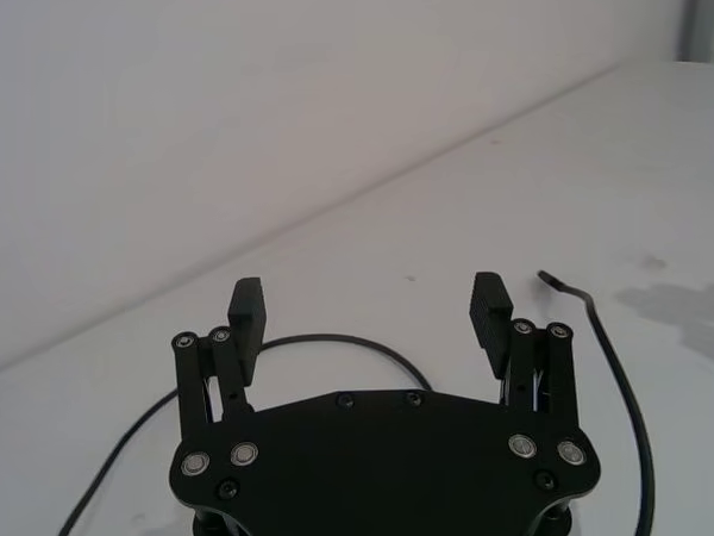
the surface at [121, 154] depth value (m): 0.398
distance camera to the surface at [687, 201] (m): 0.412
the surface at [618, 4] z distance from camera (m): 0.720
the surface at [185, 393] observed depth (m): 0.129
farther of the surface at [484, 114] and the surface at [110, 143]: surface at [484, 114]
the surface at [597, 220] camera range (m): 0.423
Euclidean distance the surface at [597, 220] to the surface at [121, 154] (m): 0.425
